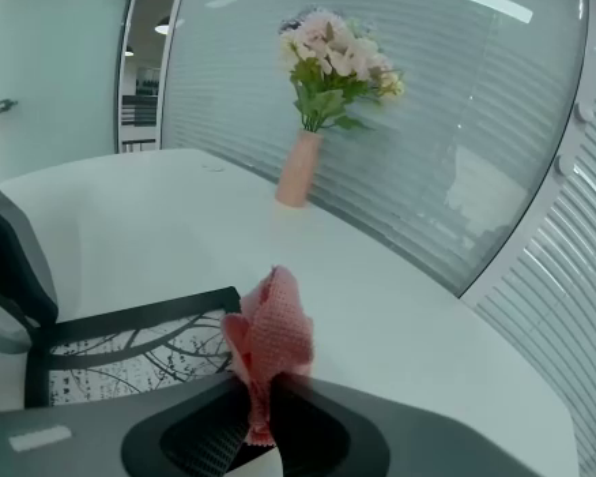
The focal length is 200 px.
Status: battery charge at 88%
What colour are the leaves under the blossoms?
The leaves are green.

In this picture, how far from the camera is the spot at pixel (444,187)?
0.316 m

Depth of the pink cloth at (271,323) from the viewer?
0.096 m

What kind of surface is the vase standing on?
A smooth white tabletop.

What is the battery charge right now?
The battery charge is at 88%.

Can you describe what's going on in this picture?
A dark gripper is holding a crumpled pinkish-red cloth above a white table. A vase of pale flowers stands farther back, and a dark-framed item with a black-and-white pattern lies to the left. Behind the table are glass panels and horizontal blinds.

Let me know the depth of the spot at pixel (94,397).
0.055 m

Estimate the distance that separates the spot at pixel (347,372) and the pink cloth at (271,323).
0.090 m

